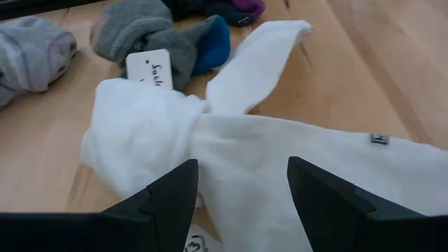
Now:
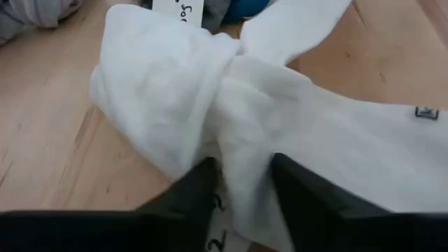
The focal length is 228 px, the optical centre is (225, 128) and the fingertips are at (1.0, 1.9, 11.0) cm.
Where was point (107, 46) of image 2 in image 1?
[97, 115]
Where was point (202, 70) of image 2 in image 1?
[176, 127]
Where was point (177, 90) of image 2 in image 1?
[156, 146]
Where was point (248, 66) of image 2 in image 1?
[215, 120]
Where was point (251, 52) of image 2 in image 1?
[216, 107]
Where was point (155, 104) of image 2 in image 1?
[138, 159]
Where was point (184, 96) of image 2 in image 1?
[162, 151]
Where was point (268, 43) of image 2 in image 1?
[226, 98]
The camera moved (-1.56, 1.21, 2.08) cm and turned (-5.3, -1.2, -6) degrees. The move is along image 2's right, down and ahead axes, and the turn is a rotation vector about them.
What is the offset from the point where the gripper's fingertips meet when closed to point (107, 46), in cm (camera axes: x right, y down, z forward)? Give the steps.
In image 1: (97, 115)
Lens distortion: small
With the camera's turn undone = (97, 115) rotated by (5.3, 1.2, 6) degrees = (105, 81)
Shift in y = 81 - 46 = 35 px
Pixels from centre = 81 - 128 = -47 px
Depth = (focal length × move down - pixels from centre × move ahead) / shift = (228 × 1.21 - (-47) × 2.08) / 35 = (275.88 - (-97.76)) / 35 = 373.64 / 35 = 10.7 cm
Right of the camera = (x - centre x) × depth / focal length = (107 - 225) × 10.7 / 228 = -5.5 cm
Down from the camera = (y - centre y) × depth / focal length = (46 - 128) × 10.7 / 228 = -3.8 cm
From the fingertips = (right, down, depth) - fingertips = (-5.5, -3.8, 10.7) - (1.0, 1.9, 11.0) = (-6.5, -5.7, -0.3) cm
Between the fingers? no
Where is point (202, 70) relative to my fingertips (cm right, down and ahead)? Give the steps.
In image 1: (176, 127)
Lens distortion: small
With the camera's turn undone = (176, 127) rotated by (5.3, 1.2, 6) degrees = (182, 101)
Shift in y = 101 - 70 = 31 px
Pixels from centre = 101 - 128 = -27 px
Depth = (focal length × move down - pixels from centre × move ahead) / shift = (228 × 1.21 - (-27) × 2.08) / 31 = (275.88 - (-56.16)) / 31 = 332.04 / 31 = 10.7 cm
Right of the camera = (x - centre x) × depth / focal length = (202 - 225) × 10.7 / 228 = -1.1 cm
Down from the camera = (y - centre y) × depth / focal length = (70 - 128) × 10.7 / 228 = -2.7 cm
From the fingertips = (right, down, depth) - fingertips = (-1.1, -2.7, 10.7) - (1.0, 1.9, 11.0) = (-2.1, -4.6, -0.3) cm
Between the fingers? no
